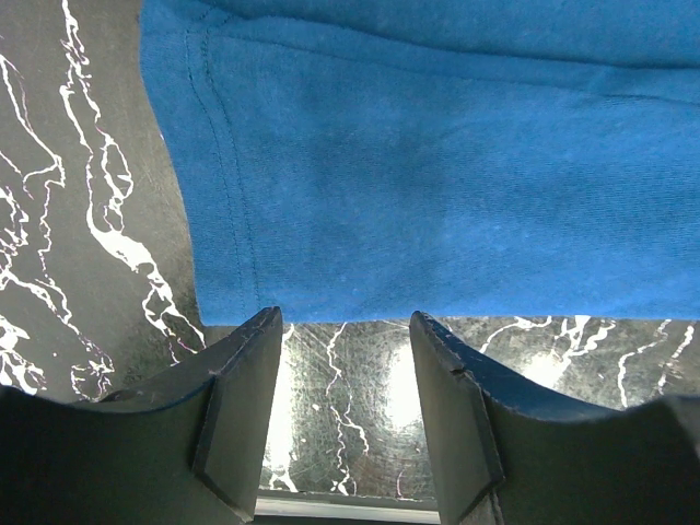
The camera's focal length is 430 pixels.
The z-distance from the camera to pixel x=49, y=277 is 8.0 inches.
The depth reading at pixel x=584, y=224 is 6.6 inches.
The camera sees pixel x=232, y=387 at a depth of 3.5 inches.
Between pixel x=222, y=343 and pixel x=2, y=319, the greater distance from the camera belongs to pixel x=2, y=319.
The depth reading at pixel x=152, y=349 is 8.8 inches.
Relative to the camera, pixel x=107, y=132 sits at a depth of 6.6 inches.
